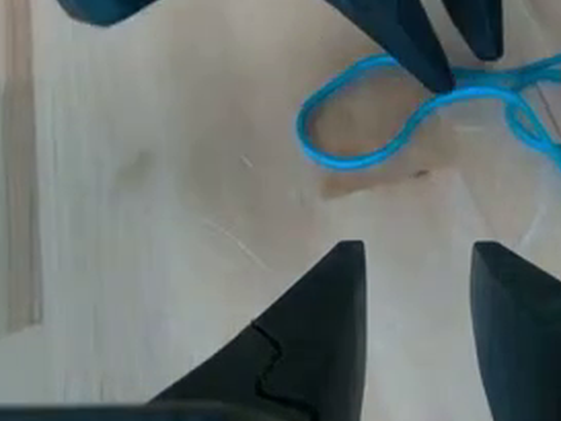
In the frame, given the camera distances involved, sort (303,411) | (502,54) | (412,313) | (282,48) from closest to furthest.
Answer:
(303,411)
(412,313)
(502,54)
(282,48)

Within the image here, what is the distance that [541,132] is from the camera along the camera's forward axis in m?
0.199

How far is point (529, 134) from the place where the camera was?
0.200 meters

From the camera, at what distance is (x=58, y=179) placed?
0.226 m

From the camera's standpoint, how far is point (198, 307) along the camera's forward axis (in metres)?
0.197

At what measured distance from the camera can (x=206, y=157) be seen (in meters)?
0.219

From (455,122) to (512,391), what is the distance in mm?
138

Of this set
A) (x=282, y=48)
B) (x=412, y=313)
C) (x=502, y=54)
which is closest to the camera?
(x=412, y=313)

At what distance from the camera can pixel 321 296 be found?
0.084m

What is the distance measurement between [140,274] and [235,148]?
0.049 meters

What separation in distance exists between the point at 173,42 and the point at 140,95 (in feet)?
0.081

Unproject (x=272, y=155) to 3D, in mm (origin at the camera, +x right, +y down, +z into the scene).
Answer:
(-2, -18, 215)

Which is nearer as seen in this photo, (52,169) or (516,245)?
(516,245)

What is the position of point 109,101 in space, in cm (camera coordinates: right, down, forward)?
(-5.8, -3.8, 23.7)

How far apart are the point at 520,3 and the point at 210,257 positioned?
0.140 m

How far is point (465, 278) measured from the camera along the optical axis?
0.186 m

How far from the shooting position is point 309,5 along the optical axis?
0.791 feet

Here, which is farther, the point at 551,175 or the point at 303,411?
the point at 551,175

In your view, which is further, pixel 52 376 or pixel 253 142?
pixel 253 142

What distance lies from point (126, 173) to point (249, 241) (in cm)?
4.9

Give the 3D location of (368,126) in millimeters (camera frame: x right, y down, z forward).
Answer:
(29, -28, 214)

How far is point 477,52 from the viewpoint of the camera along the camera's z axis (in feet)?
0.697

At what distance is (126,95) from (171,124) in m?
0.022
